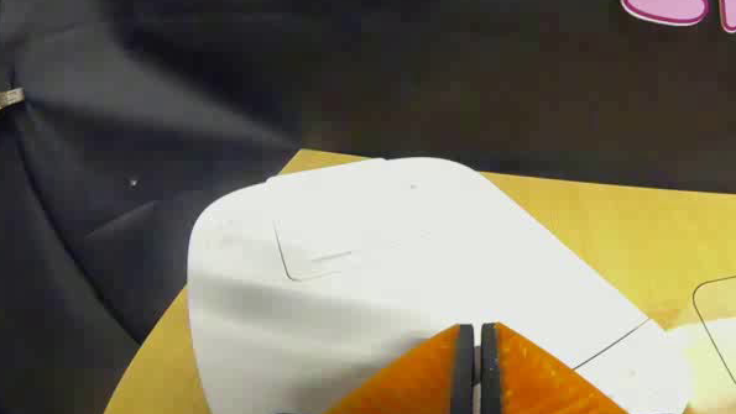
* **sensor-to-table located at (580, 214) distance:** 54.3cm
